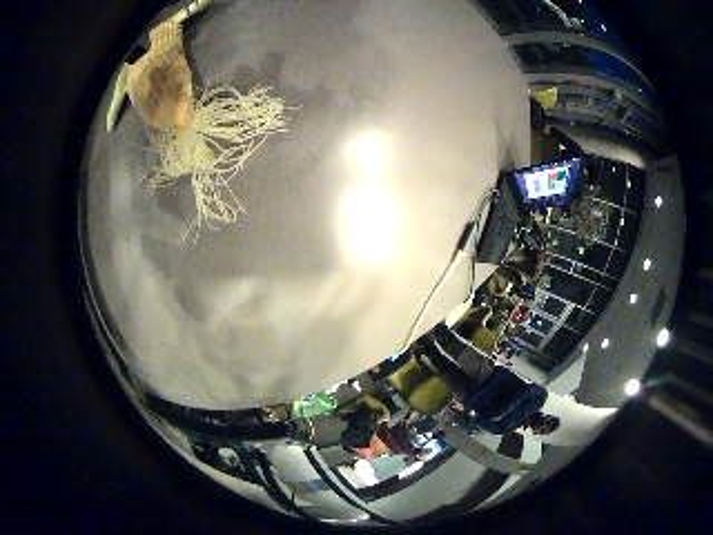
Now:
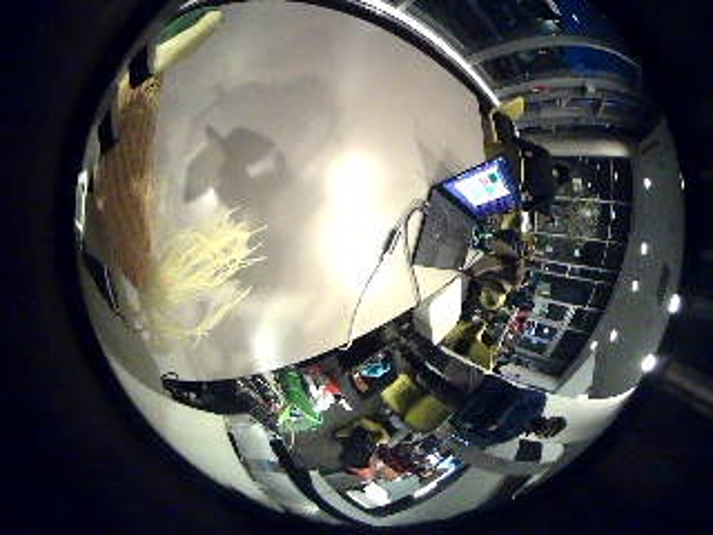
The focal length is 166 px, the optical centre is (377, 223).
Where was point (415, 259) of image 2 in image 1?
[479, 255]
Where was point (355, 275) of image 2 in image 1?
[428, 278]
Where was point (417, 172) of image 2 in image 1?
[489, 157]
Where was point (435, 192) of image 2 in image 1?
[505, 181]
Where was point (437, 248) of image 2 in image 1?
[495, 242]
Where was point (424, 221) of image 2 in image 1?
[491, 213]
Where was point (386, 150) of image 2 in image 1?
[473, 124]
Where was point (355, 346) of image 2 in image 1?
hidden
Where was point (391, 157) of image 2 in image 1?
[476, 133]
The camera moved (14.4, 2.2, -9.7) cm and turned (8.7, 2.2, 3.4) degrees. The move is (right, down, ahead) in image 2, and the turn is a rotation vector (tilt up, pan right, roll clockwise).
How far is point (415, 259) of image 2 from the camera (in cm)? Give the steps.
In image 1: (479, 255)
Lens distortion: too large to triangulate
Depth ≈ 48.0 cm
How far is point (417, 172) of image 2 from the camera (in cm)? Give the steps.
In image 1: (489, 157)
Lens distortion: too large to triangulate
Depth ≈ 47.4 cm
